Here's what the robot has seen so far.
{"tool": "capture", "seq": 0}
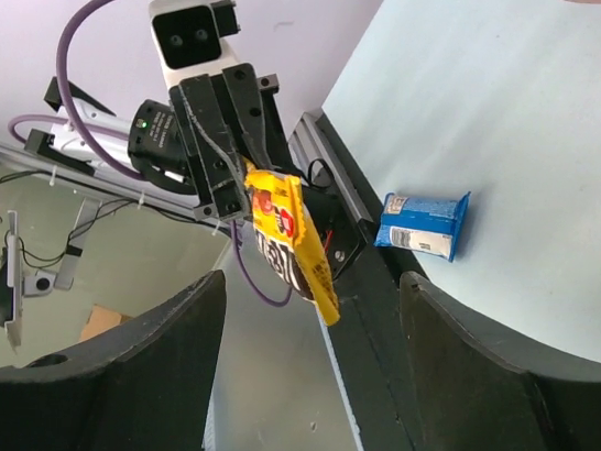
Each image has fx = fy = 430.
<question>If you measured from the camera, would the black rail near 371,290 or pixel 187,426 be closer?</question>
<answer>pixel 187,426</answer>
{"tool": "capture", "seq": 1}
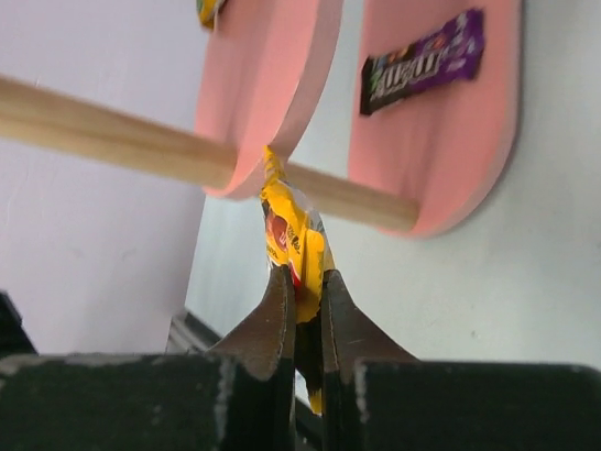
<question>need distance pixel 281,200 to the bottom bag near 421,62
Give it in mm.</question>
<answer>269</answer>
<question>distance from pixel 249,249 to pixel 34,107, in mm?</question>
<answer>485</answer>
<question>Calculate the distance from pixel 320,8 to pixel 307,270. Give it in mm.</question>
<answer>148</answer>
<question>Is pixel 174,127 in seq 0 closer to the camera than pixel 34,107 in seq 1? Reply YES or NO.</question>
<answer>NO</answer>
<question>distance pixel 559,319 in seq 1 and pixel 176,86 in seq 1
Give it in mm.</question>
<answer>829</answer>
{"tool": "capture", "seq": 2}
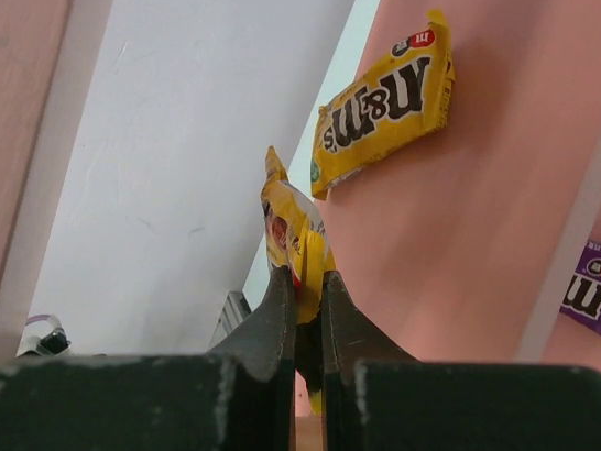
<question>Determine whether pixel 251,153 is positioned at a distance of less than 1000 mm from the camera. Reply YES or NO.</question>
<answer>YES</answer>
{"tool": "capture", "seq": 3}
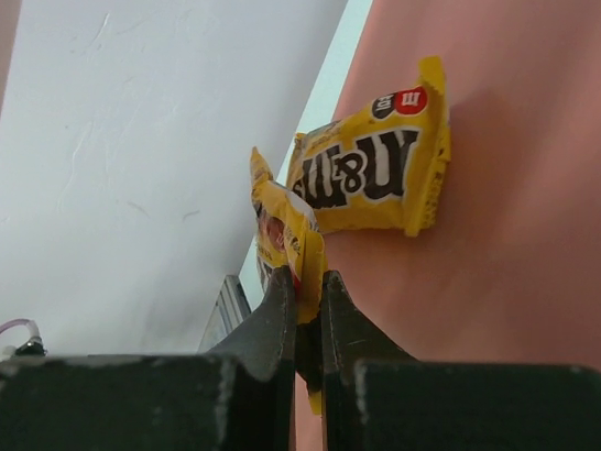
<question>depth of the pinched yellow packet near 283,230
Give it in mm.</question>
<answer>151</answer>
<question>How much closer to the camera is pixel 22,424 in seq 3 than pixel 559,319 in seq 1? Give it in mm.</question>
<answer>236</answer>
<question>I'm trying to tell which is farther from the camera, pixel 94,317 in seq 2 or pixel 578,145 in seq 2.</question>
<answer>pixel 94,317 in seq 2</answer>
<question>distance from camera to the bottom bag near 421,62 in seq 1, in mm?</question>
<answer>361</answer>
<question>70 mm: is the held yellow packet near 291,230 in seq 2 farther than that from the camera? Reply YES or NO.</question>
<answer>YES</answer>
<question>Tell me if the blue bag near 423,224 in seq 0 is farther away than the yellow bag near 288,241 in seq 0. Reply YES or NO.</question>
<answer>YES</answer>
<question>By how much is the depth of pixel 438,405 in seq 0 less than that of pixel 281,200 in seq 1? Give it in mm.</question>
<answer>54</answer>
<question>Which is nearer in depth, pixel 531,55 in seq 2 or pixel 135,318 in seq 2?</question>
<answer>pixel 531,55 in seq 2</answer>
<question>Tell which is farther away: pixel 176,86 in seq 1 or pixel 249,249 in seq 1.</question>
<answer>pixel 176,86 in seq 1</answer>
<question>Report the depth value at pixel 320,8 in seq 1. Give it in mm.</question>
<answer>215</answer>
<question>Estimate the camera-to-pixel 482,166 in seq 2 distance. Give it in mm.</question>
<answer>180</answer>
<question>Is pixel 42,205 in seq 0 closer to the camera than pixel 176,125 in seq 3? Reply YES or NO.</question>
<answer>NO</answer>
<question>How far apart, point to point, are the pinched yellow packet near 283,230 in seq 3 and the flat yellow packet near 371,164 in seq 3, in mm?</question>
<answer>41</answer>
